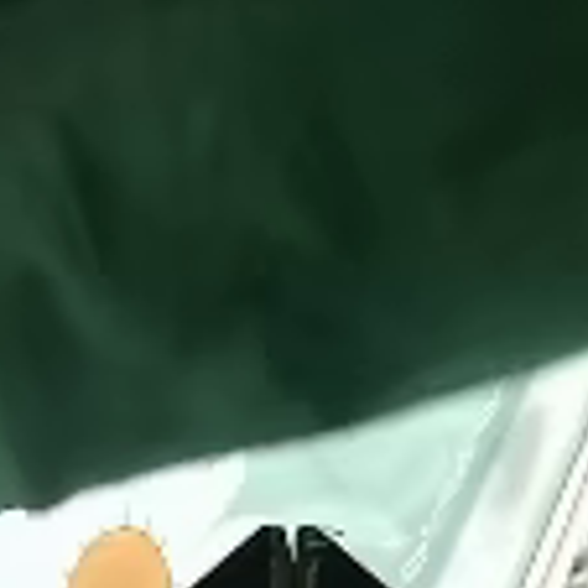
(1) What distance is the surface at (580, 424) from the camera at? A rough figure will do.
Solution: 53 centimeters
(2) camera to the surface at (39, 507) distance pls
A rough figure will do.
Solution: 29 centimeters
(3) Give me the range from the camera to the surface at (434, 569). A rough figure will do.
Solution: 44 centimeters
(4) The surface at (361, 533) is further than the surface at (2, 189) by how much? A rough figure will do.
Solution: 13 centimeters
(5) How far does the camera sit from the surface at (574, 564)? A rough figure will do.
Solution: 54 centimeters
